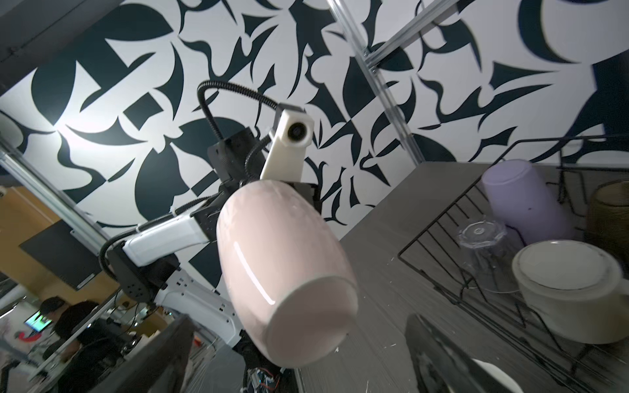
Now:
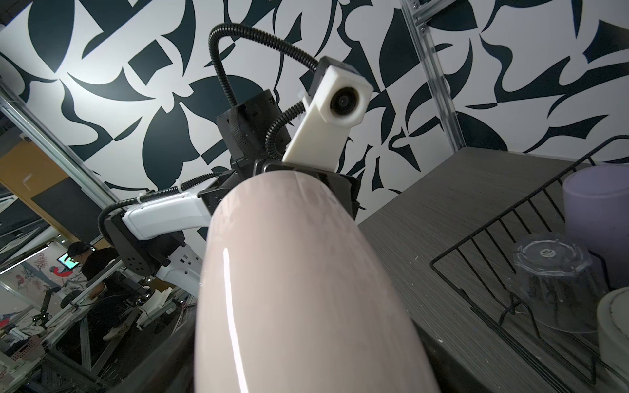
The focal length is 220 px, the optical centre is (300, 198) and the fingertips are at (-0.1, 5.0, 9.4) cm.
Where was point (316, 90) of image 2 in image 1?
[277, 126]
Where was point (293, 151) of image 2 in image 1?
[267, 169]
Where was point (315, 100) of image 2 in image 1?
[277, 132]
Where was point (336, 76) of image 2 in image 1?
[288, 116]
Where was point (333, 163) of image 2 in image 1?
[297, 176]
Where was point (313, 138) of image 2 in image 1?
[279, 158]
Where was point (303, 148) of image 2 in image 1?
[274, 166]
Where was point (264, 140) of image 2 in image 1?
[244, 165]
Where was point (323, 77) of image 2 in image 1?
[280, 117]
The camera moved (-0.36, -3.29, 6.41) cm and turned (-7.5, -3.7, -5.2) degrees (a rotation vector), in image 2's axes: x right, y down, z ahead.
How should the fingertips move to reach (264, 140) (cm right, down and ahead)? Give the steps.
Match in image 1: (244, 165)
Lens distortion: small
Corrected for the turn = (244, 165) rotated by (7.5, 3.7, 5.2) degrees = (262, 131)
Parallax in y = 131 - 140 = -9 px, too small to triangulate
Depth by eye ≈ 23.1 cm
Right of the camera ≈ -3.8 cm
Down from the camera ≈ -5.7 cm
Offset = (right, down, depth) - fingertips = (-3.8, -5.7, 23.1) - (-0.1, 5.0, 9.4) = (-3.7, -10.7, 13.7) cm
Between the fingers? no
